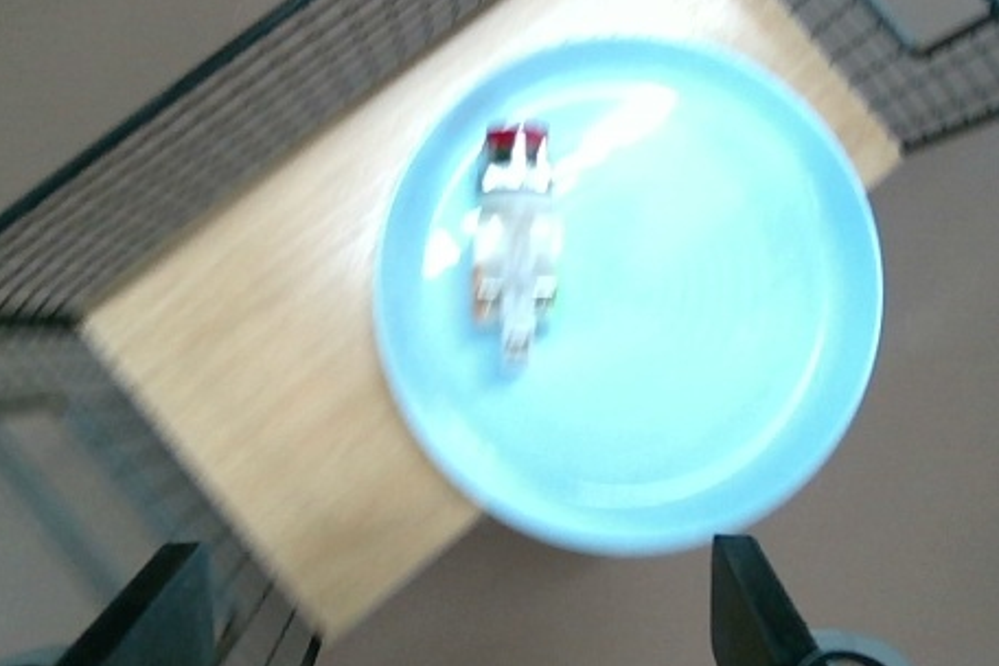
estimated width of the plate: 7.2 inches.
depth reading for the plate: 12.4 inches.
